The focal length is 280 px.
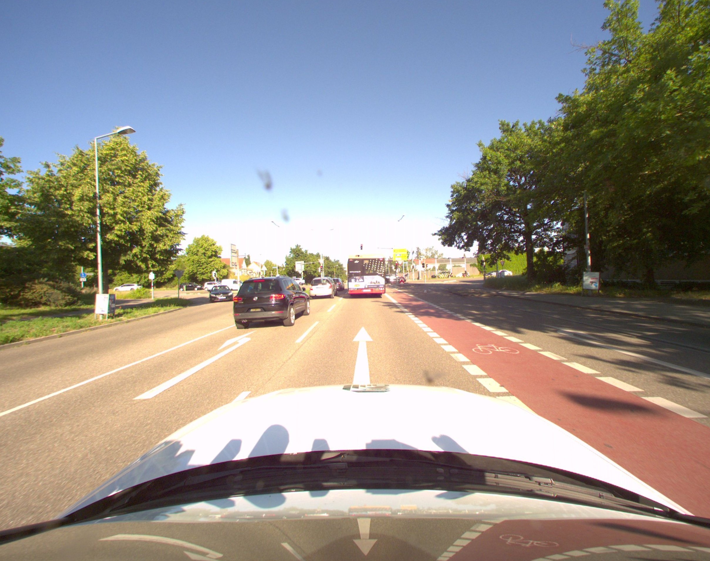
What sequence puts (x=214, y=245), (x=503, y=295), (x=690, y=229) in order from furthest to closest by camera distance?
(x=214, y=245)
(x=503, y=295)
(x=690, y=229)

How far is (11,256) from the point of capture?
21703mm

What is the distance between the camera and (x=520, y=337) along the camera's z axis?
267 inches

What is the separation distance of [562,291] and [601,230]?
12.0 feet

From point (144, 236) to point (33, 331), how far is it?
5.75m

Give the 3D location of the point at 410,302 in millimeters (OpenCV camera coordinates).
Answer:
(3132, 1242, 15965)

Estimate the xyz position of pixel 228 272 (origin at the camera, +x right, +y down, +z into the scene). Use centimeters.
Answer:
(-3299, -215, 7513)

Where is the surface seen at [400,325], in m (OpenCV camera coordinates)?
(1.44, 1.38, 8.94)

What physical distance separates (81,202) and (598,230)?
2518 cm

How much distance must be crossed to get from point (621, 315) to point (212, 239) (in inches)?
2950

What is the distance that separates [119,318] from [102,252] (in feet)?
16.6

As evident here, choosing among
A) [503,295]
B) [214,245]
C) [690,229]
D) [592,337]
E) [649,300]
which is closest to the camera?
[592,337]

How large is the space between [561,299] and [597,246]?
514cm

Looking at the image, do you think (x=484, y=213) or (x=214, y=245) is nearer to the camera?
(x=484, y=213)

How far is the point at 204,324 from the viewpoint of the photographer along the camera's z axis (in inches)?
444

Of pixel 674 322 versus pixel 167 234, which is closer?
pixel 674 322

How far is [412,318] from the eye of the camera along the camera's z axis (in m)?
10.3

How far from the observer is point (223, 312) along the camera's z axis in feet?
51.4

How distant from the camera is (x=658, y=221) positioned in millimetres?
13271

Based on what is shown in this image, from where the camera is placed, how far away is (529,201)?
42.0 feet

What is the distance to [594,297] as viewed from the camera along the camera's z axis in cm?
1304

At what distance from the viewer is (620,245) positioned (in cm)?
1425

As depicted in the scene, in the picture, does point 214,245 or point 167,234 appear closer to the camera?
point 167,234
